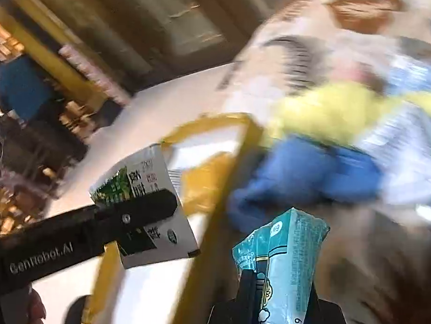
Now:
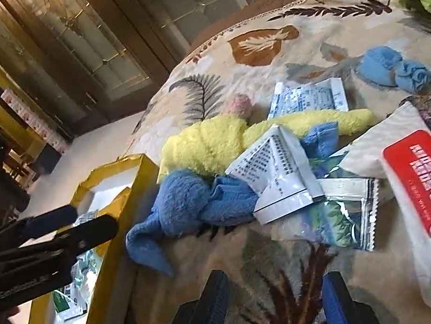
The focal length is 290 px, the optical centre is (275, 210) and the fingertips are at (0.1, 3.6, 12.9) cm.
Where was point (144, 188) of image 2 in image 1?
[244, 151]
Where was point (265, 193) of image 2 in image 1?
[397, 173]
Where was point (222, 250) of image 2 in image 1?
[341, 228]
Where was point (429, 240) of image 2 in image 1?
out of view
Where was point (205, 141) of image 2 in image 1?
[331, 107]
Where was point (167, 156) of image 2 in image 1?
[284, 118]
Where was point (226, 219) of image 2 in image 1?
[349, 195]
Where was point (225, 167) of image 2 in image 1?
[350, 139]
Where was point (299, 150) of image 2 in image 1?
out of view
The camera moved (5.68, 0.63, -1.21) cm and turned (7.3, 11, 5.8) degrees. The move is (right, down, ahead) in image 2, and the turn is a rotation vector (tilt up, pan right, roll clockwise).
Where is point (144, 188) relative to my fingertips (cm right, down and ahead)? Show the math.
Match in image 1: (244, 151)
Lens distortion: too large to triangulate
Depth ≈ 29.6 cm
Right of the camera ≈ -14.4 cm
Down from the camera ≈ -2.4 cm
Offset = (right, down, depth) − fingertips = (-14.4, -2.4, 29.6) − (0.1, 3.6, 12.9) = (-14.5, -6.0, 16.7) cm
Would closing now pinch that exact spot? no
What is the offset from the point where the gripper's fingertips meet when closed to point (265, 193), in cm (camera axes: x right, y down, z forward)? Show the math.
Match in image 1: (397, 173)
Lens distortion: too large to triangulate
Depth ≈ 22.7 cm
Right of the camera = (x − centre x) × depth / focal length = (265 − 275) × 22.7 / 290 = -0.8 cm
Down from the camera = (y − centre y) × depth / focal length = (193 − 210) × 22.7 / 290 = -1.3 cm
Offset = (right, down, depth) − fingertips = (-0.8, -1.3, 22.7) − (0.1, 3.6, 12.9) = (-0.9, -4.9, 9.8) cm
Would closing now pinch that exact spot? no
